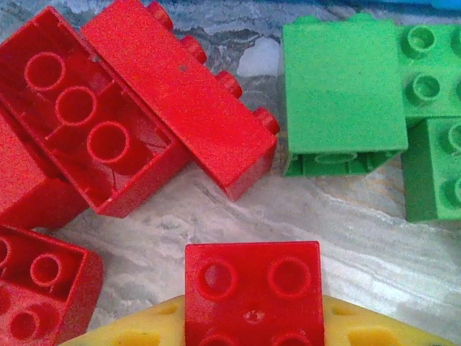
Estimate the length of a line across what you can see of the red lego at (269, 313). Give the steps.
Physical size ≈ 3.1 cm
Opposite edges: (186, 315), (322, 312)
Size in pixels = √((322 - 186)² + (315 - 312)²) = 136 px
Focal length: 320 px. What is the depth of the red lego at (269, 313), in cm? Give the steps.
Depth = focal length × physical size / size in pixels = 320 × 3.1 / 136 = 7.3 cm
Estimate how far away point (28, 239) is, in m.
0.096
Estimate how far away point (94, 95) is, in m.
0.096
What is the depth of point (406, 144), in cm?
8.3
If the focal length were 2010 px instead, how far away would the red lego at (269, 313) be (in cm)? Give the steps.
Depth = focal length × physical size / size in pixels = 2010 × 3.1 / 136 = 45.8 cm
